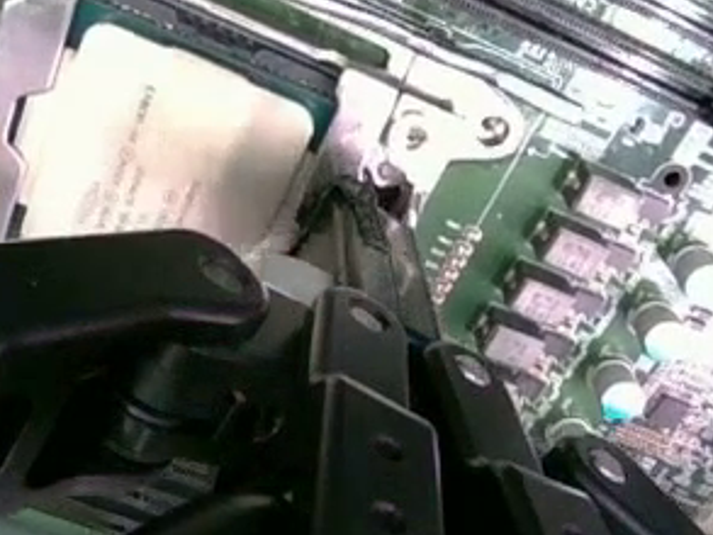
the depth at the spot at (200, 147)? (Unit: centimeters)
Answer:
The depth is 15.6 cm.
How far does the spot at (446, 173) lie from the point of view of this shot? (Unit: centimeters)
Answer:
It's about 16.7 cm away.
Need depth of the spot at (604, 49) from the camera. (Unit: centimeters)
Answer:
It's about 15.7 cm away.
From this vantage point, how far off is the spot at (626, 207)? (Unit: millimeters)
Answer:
Depth: 164 mm.
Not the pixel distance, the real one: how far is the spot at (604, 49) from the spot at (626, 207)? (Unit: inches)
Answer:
About 1.0 in, straight-line.
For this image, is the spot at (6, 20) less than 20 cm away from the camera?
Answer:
Yes
